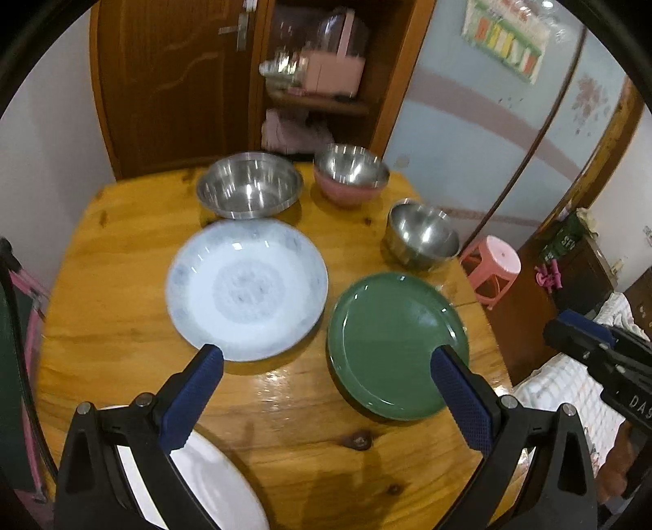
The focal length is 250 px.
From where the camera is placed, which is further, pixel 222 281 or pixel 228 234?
pixel 228 234

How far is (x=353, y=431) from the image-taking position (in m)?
0.21

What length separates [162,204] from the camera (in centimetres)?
34.0

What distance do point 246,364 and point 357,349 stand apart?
11.7cm

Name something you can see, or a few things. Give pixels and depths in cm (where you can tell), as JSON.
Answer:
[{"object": "wooden table", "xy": [285, 412], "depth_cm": 21.6}, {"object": "pale blue patterned plate", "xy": [249, 290], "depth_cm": 27.7}, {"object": "white plate", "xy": [204, 481]}, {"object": "pink bowl", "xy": [346, 196], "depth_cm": 34.9}, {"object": "green plate", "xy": [395, 347], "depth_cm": 26.8}, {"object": "wide steel bowl", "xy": [251, 186], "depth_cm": 36.0}]

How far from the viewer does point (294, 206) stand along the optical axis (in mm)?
379

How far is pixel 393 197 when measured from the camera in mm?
441

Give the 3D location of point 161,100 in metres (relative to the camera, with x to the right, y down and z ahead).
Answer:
(-0.809, -0.876, 0.811)

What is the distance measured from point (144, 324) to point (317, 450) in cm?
23.3

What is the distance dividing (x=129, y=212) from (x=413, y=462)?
535mm

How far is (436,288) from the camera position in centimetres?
33.4

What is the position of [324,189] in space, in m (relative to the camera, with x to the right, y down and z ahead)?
(0.001, -0.131, 0.361)

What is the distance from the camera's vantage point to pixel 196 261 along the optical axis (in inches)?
10.73

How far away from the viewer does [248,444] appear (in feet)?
0.63

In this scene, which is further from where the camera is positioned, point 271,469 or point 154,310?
point 154,310

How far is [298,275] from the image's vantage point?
0.29 m

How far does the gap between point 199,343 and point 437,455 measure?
10.95 inches

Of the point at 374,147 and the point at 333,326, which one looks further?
the point at 374,147
